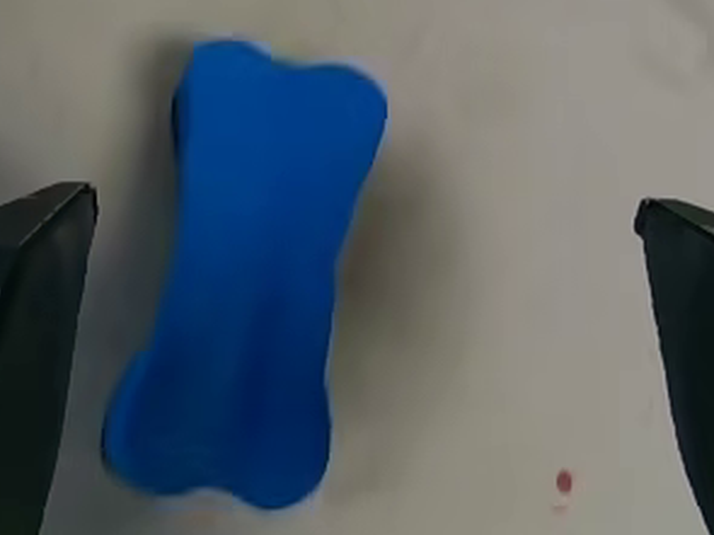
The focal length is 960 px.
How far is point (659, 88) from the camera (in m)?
0.16
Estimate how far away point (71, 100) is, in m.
0.14
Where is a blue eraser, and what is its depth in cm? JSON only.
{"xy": [221, 405], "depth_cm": 11.3}
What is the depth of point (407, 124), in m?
0.15
